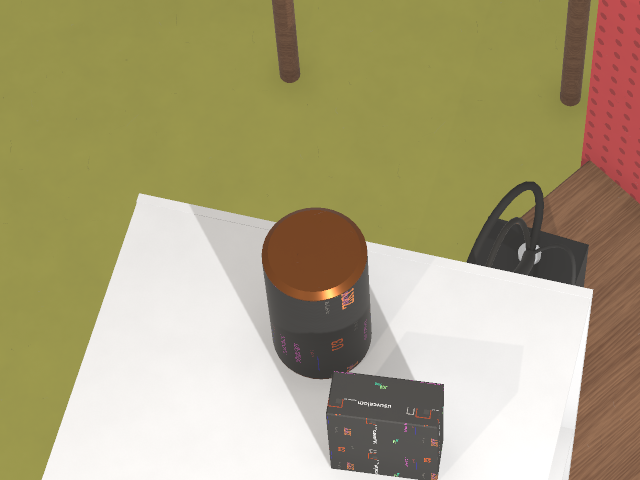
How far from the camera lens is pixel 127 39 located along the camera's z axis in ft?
10.591

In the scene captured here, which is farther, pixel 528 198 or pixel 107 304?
pixel 528 198

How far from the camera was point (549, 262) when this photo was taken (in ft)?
7.063

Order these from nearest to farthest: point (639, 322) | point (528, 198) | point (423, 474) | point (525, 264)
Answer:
point (423, 474) < point (525, 264) < point (639, 322) < point (528, 198)

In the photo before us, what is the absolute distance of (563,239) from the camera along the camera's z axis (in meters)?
2.164

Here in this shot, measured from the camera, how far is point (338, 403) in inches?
57.01

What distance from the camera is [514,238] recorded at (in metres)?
2.166

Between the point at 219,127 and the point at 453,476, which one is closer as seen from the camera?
the point at 453,476

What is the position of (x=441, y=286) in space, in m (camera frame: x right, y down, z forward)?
(0.082, 0.031, 1.581)

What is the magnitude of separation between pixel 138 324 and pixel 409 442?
0.728ft

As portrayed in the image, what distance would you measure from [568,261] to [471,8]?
1.128 m

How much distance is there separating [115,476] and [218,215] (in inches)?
7.96

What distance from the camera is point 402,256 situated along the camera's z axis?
1.593 metres

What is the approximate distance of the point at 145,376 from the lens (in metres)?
1.558

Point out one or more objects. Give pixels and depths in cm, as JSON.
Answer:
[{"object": "box", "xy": [385, 425], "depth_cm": 144.6}]

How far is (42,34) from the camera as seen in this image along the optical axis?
3.238 m

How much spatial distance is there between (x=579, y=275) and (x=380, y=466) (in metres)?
0.694

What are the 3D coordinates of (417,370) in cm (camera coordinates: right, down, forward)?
(6.4, 8.6, 155.2)
